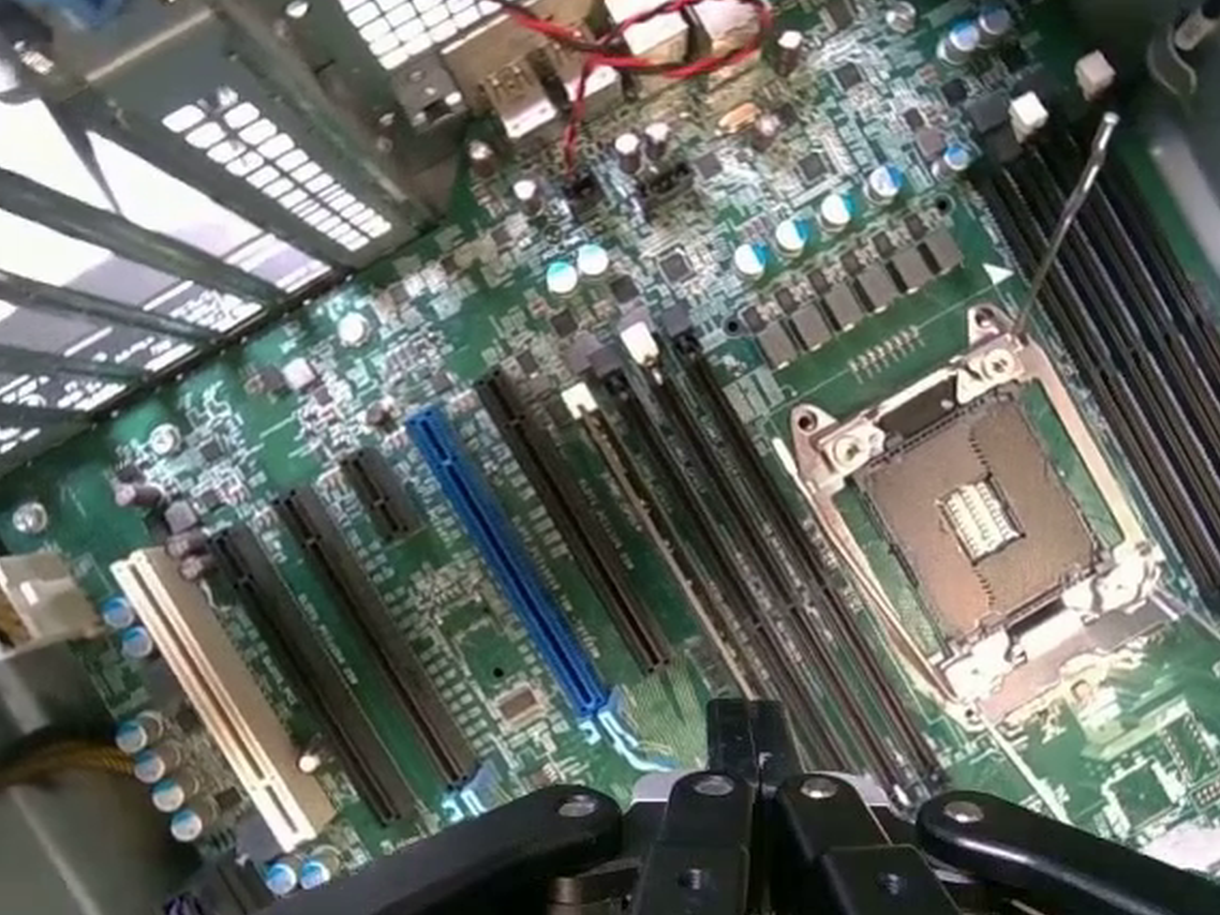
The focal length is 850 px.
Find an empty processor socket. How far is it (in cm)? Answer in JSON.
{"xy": [976, 513], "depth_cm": 23.1}
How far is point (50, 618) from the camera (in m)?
0.209
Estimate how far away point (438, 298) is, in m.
0.227
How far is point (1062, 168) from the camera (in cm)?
22.5
